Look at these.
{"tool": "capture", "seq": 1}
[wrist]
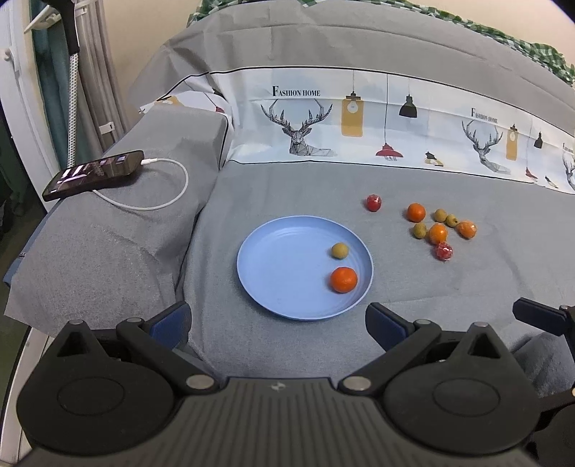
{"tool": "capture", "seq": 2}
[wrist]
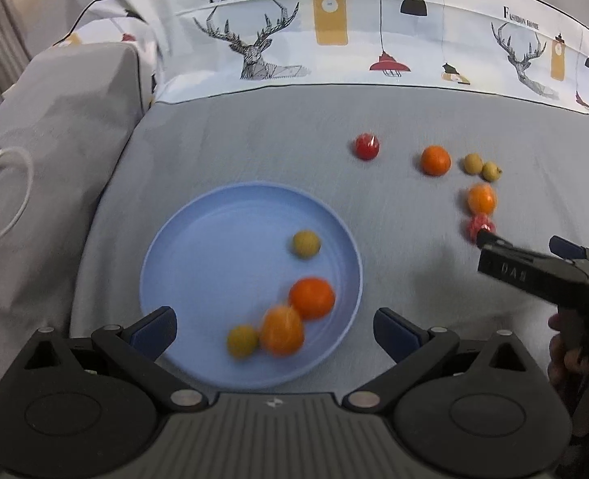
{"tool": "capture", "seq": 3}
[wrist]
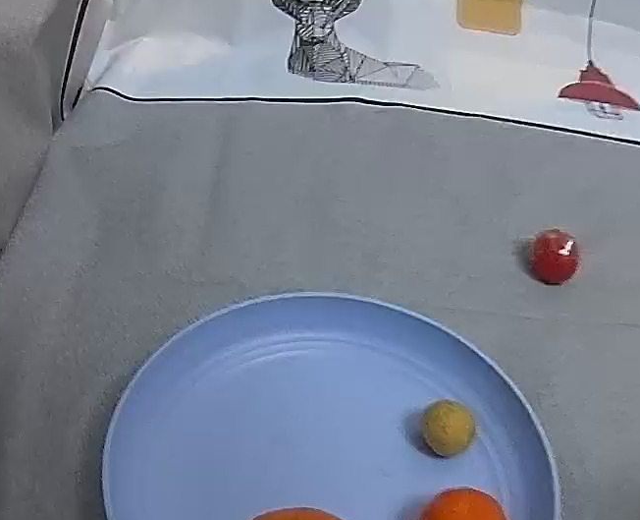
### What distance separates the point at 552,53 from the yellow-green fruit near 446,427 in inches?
17.3 inches.

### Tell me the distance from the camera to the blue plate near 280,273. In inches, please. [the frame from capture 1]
15.4 inches.

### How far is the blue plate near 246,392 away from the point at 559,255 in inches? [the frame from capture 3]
8.5 inches.

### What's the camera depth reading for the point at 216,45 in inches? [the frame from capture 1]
21.9 inches.

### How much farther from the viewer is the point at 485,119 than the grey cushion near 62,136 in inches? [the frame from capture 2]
6.5 inches.

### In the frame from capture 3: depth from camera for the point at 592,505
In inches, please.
12.7 inches.

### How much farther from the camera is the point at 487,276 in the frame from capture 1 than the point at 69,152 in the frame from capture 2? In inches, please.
5.0 inches.

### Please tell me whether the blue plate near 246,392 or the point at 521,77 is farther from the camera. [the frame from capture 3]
The point at 521,77.

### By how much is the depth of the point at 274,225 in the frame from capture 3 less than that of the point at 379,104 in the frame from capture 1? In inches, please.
7.4 inches.

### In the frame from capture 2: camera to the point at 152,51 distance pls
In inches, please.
16.8 inches.

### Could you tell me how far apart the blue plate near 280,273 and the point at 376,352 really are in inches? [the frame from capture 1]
7.0 inches.

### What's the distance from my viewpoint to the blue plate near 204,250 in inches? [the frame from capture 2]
11.3 inches.

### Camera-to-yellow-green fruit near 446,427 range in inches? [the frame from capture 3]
12.8 inches.

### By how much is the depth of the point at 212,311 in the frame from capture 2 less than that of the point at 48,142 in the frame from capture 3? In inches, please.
7.8 inches.

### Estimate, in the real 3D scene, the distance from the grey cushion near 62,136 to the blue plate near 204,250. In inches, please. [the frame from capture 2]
8.0 inches.

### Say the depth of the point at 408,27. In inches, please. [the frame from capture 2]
17.8 inches.

